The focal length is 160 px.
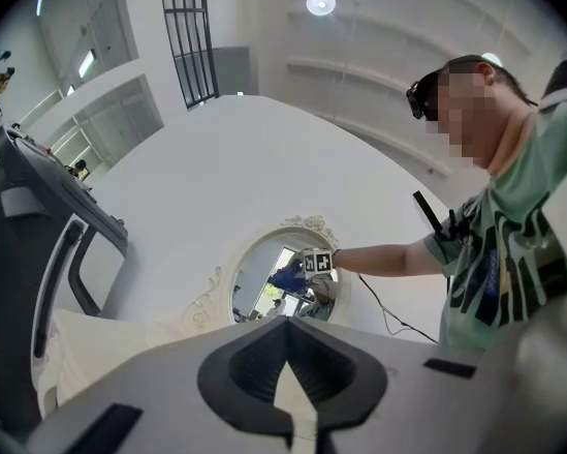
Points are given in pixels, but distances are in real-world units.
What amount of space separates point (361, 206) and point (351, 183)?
201mm

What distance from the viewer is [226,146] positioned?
1.21m

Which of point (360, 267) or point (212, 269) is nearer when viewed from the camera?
point (360, 267)

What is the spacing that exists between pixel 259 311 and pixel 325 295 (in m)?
0.29

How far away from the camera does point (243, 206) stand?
85.3 cm

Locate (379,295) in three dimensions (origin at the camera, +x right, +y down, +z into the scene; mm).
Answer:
(449, 312, 616)

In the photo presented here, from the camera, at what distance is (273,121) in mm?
1505

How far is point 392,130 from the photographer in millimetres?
3309

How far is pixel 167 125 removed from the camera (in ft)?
5.33

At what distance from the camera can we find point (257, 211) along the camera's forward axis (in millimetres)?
837

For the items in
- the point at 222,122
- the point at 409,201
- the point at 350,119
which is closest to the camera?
the point at 409,201

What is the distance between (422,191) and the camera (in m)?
1.04

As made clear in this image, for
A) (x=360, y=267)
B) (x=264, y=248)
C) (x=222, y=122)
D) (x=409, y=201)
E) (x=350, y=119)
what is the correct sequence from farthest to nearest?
(x=350, y=119) → (x=222, y=122) → (x=409, y=201) → (x=264, y=248) → (x=360, y=267)

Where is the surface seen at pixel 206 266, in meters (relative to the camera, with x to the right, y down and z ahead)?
(-0.358, 0.177, 0.661)

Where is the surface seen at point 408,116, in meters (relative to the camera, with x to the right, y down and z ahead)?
(3.115, -2.863, 2.879)

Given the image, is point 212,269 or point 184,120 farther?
point 184,120

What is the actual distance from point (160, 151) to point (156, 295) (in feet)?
4.62

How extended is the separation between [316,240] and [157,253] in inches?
33.21

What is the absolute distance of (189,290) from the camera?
59.9cm

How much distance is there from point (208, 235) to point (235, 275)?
26.8 cm

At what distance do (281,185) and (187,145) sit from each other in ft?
3.54

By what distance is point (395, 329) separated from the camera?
0.53 m

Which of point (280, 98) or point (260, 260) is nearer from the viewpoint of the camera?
point (260, 260)
